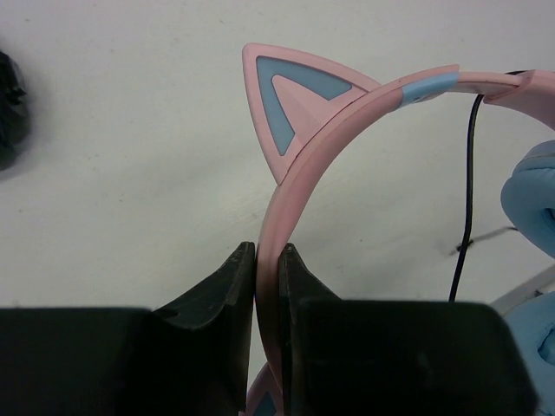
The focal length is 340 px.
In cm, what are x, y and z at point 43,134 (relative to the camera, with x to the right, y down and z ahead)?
(-25.7, -8.5, 36.5)

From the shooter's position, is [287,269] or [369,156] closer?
[287,269]

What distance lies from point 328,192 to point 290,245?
0.26m

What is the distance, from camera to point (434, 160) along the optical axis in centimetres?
40.4

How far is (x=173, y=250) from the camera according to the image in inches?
14.13

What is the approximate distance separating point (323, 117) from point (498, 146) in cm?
39.4

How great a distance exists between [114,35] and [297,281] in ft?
1.38

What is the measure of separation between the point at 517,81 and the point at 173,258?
32.3 centimetres

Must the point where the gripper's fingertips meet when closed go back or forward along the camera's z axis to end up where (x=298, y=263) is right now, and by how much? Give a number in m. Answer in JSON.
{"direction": "back", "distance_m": 0.036}

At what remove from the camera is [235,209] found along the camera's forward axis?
0.37m

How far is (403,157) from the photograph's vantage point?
1.313 ft

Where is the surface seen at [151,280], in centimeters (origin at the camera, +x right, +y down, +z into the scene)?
(-13.4, 7.1, 35.2)

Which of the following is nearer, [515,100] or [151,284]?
[515,100]

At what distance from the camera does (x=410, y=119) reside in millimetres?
409

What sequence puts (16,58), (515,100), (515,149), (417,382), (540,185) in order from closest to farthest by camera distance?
(417,382), (515,100), (540,185), (16,58), (515,149)

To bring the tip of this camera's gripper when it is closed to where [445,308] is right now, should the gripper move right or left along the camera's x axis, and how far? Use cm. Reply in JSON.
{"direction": "right", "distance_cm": 2.3}

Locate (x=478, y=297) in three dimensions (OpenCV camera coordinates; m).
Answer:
(0.225, 0.097, 0.381)

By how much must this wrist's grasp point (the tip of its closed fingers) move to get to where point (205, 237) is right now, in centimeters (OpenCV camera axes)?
(-7.4, 1.1, 21.5)

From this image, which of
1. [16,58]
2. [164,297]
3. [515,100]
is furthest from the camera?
[16,58]

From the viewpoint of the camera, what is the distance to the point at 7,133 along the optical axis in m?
0.32

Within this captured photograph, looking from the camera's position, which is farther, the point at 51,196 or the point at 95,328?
the point at 51,196

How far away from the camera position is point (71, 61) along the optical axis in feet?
1.25

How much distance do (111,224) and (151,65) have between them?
0.616ft

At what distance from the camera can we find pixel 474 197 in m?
0.40

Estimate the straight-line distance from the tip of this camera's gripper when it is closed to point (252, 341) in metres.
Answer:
0.23

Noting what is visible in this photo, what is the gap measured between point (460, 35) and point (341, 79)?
42.3 cm

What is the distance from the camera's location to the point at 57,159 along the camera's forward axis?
36.2 cm
